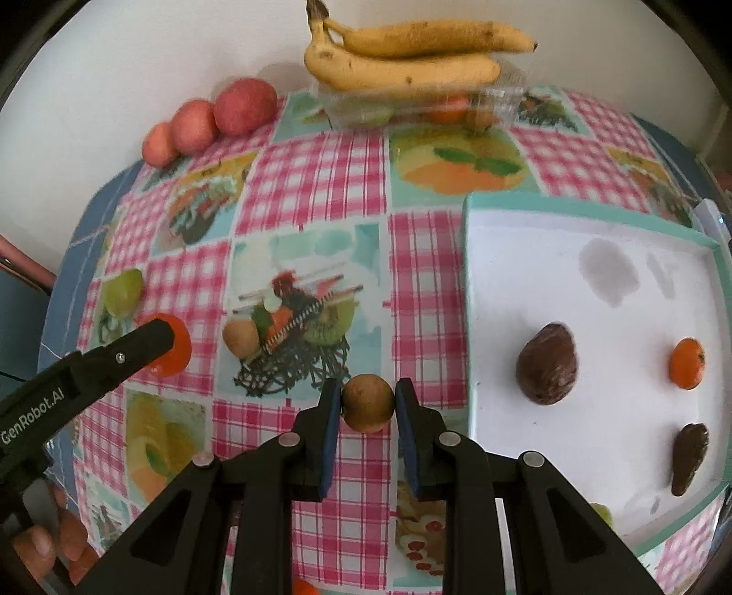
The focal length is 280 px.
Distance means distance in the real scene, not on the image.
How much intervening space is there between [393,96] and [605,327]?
220 millimetres

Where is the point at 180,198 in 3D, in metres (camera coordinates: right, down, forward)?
(-0.205, -0.129, 0.244)

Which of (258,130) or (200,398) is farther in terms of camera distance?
(258,130)

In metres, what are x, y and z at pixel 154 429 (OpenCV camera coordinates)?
(-0.174, 0.095, 0.169)

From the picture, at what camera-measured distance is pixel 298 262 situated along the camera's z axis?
18.6 centimetres

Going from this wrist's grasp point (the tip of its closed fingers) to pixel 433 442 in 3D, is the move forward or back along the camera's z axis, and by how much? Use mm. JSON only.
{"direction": "back", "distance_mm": 54}

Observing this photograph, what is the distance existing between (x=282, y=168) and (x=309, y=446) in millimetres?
230

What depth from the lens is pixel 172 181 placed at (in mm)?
265

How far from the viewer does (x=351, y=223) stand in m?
0.18

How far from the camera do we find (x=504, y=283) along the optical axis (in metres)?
0.15

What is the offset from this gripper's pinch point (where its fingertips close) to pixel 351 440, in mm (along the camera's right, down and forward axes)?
(-8, 34, 17)

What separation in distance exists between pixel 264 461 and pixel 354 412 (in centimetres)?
5.1

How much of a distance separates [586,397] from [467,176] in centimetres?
17.0

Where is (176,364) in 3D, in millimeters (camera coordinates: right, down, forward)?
(-106, 28, 132)

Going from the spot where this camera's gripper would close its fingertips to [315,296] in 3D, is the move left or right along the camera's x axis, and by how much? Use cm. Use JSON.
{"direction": "left", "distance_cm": 3.2}

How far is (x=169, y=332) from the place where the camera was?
0.12 metres

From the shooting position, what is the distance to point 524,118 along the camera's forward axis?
0.20m

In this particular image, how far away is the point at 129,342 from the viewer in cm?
9.7

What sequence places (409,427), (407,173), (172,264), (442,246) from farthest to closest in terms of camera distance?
1. (172,264)
2. (407,173)
3. (442,246)
4. (409,427)

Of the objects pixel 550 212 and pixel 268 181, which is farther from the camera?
pixel 268 181

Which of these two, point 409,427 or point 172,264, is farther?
point 172,264

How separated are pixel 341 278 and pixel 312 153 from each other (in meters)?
0.13

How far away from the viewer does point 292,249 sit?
7.45 inches

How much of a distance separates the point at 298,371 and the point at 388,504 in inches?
3.73

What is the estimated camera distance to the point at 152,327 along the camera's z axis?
0.11m

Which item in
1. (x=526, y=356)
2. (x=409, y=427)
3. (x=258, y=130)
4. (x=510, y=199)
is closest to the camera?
(x=409, y=427)

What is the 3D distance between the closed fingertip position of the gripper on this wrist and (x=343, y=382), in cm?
3.1
